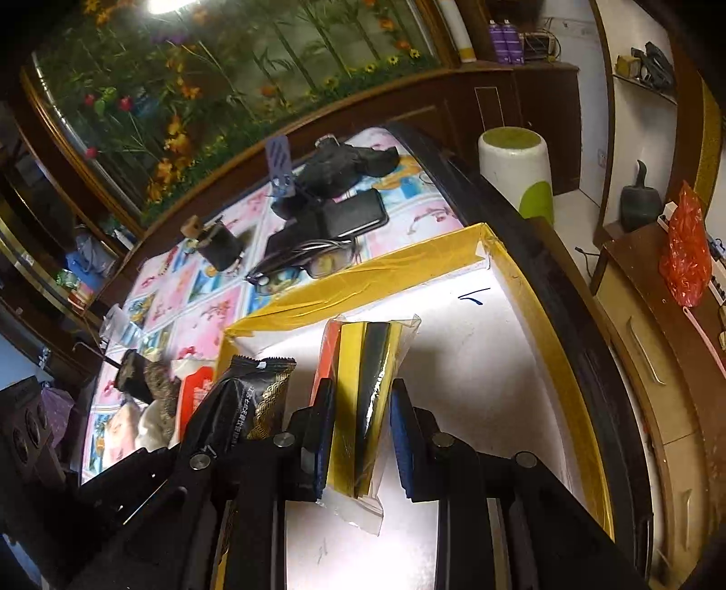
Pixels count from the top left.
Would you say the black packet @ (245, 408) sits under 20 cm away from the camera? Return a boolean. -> true
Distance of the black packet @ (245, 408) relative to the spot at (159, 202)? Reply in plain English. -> The estimated distance from the black packet @ (245, 408) to the spot at (159, 202) is 158.1 cm.
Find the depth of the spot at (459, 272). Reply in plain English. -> From the lens, the spot at (459, 272) is about 19.8 cm away.
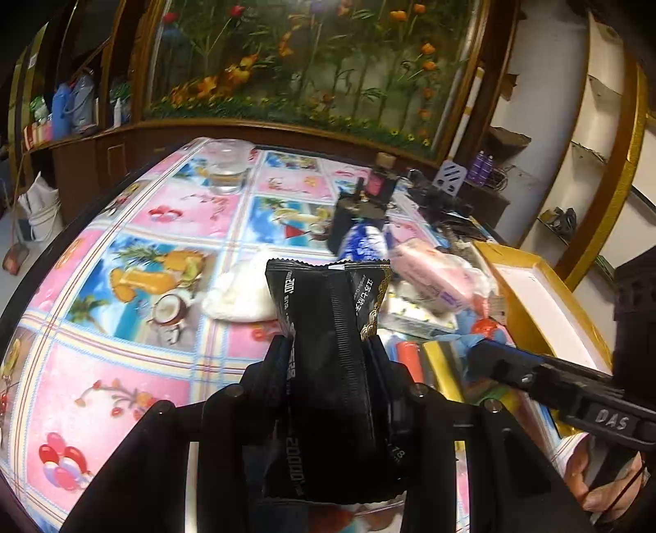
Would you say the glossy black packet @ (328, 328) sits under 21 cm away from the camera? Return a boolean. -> true
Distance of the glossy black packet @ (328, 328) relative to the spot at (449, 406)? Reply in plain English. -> The estimated distance from the glossy black packet @ (328, 328) to the spot at (449, 406) is 5.8 cm.
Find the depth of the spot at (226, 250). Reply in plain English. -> From the lens, the spot at (226, 250) is about 25.5 cm away.
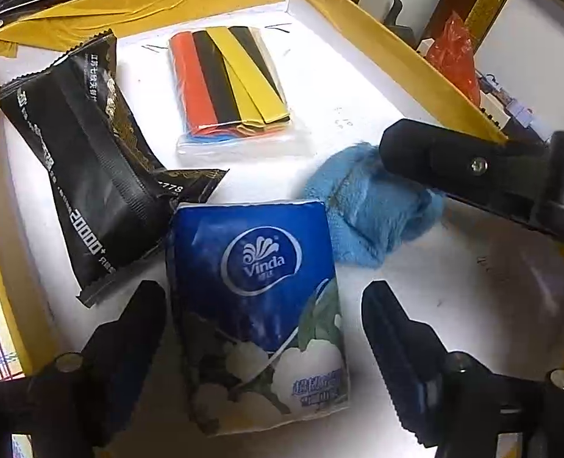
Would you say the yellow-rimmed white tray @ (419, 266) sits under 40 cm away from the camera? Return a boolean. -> true
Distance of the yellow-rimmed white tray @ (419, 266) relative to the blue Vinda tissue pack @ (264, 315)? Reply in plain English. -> The estimated distance from the yellow-rimmed white tray @ (419, 266) to the blue Vinda tissue pack @ (264, 315) is 9.8 cm.
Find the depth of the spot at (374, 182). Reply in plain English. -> From the lens, the spot at (374, 182) is about 14.7 cm away.
